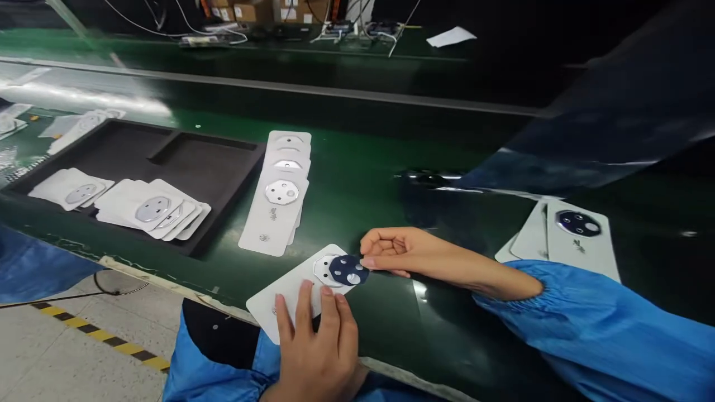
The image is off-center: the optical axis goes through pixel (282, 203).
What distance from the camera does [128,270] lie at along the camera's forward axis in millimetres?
279

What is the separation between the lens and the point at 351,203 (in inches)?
12.36

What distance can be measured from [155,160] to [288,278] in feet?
1.295

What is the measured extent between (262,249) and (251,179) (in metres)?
0.161

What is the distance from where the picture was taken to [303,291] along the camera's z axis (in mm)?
236

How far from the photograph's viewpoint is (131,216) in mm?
268

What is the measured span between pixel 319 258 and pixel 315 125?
1.392 ft

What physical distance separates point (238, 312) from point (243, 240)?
0.124 metres

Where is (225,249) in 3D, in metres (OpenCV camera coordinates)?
(-0.092, 0.097, 0.285)

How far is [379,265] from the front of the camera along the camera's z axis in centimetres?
21.9

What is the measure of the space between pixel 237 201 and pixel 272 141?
15.2cm

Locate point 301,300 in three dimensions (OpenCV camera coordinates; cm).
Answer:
(2.4, 16.3, 22.7)

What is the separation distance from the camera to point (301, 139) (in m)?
0.307

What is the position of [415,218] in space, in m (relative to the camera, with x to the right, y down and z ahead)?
(0.219, 0.031, 0.294)

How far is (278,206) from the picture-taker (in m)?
0.286

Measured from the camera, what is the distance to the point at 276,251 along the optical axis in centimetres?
27.3

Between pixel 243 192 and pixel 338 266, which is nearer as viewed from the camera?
pixel 338 266

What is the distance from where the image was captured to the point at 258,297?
0.792 feet

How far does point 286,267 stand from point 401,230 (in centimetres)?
17.3

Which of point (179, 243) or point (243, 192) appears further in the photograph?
point (243, 192)
